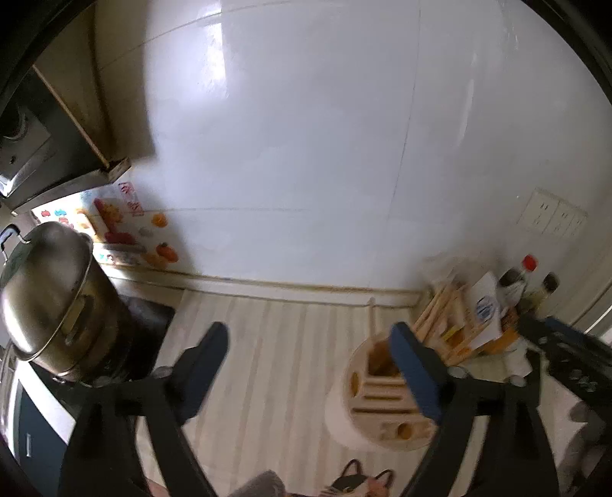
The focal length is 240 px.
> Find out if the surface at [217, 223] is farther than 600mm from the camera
No
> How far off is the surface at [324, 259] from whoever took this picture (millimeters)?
Approximately 415mm.
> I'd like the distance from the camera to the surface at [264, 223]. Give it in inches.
Somewhere near 14.4in.
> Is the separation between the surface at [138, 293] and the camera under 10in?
No
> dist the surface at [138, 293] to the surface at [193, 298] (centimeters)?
Around 18.0cm, point to point.
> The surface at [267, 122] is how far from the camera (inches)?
I'd say 9.6in.
